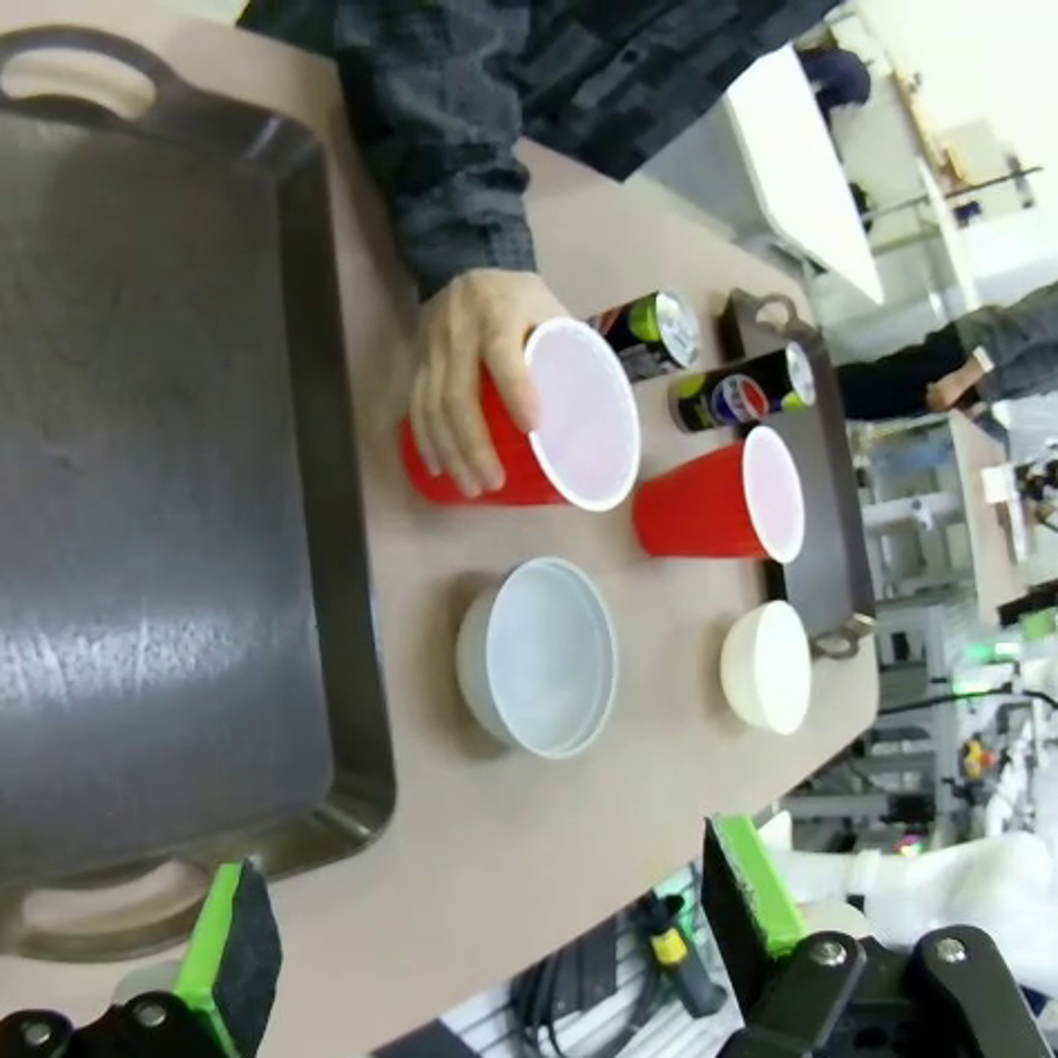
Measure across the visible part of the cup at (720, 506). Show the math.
True size ≈ 7.9 cm
Opposite edges: (717, 557), (724, 447)
Apparent size = √((724 - 717)² + (557 - 447)²) = 110 px
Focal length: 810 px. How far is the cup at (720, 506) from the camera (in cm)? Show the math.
Depth = focal length × true size / apparent size = 810 × 7.9 / 110 = 58.2 cm
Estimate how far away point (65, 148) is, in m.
0.327
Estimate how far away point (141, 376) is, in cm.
34.6
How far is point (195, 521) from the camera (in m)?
0.356
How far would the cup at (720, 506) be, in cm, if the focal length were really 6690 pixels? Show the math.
Depth = focal length × true size / apparent size = 6690 × 7.9 / 110 = 480.5 cm
